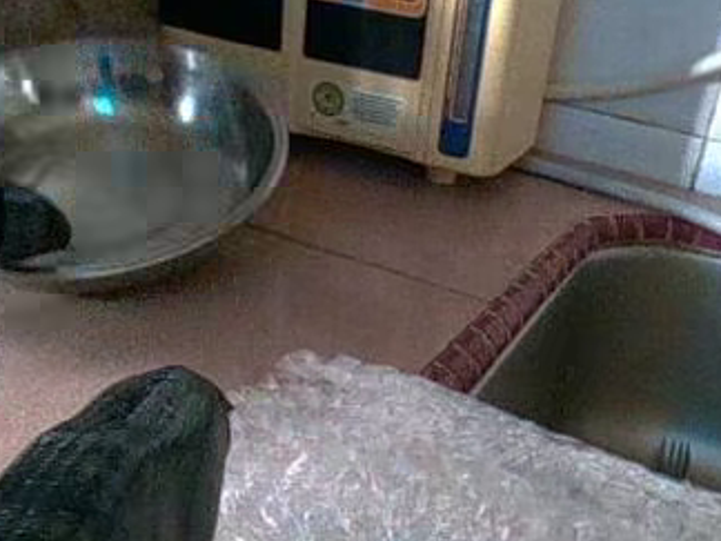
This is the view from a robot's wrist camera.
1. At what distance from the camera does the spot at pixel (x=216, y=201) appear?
About 41.0 centimetres from the camera.
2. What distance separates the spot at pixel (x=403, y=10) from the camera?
Roughly 48.4 centimetres from the viewpoint.
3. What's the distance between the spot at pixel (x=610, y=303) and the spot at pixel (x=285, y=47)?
About 24.1 centimetres.
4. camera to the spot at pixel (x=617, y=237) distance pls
52.7 centimetres or so.
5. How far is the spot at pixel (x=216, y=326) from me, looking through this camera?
Depth: 35.8 centimetres.
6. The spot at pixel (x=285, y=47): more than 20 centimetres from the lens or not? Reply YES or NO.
YES
